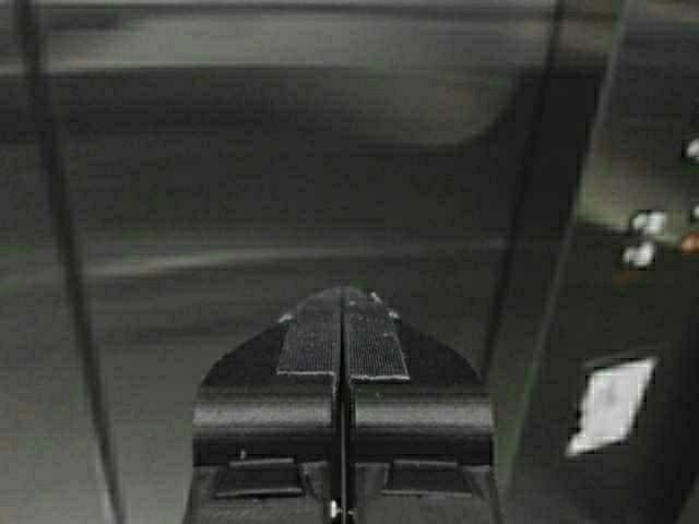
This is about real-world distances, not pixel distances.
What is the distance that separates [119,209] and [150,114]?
2.91 inches

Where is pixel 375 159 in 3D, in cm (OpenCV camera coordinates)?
(1.8, -9.8, 58.0)

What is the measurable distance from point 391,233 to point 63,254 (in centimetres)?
26.5

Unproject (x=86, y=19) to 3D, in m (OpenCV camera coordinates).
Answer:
(-0.165, -0.164, 0.450)

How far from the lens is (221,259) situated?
0.57m

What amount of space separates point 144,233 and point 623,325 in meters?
0.47

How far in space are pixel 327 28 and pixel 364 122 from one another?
7.9cm

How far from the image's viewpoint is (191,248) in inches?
22.00

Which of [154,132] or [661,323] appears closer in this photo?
[154,132]

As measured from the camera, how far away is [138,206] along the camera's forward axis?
0.53 m

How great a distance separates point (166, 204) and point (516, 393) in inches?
15.82

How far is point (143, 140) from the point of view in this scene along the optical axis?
501 millimetres

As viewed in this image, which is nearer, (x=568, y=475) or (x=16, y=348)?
(x=16, y=348)

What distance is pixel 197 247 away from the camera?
0.56 metres

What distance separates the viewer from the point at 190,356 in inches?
24.12

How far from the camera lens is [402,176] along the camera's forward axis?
1.965 feet

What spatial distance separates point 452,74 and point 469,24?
0.128 ft

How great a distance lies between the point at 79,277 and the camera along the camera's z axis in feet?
1.76

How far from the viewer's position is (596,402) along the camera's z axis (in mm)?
780

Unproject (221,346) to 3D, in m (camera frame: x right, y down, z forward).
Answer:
(-0.112, 0.056, 0.618)

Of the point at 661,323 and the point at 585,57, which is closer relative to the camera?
the point at 585,57
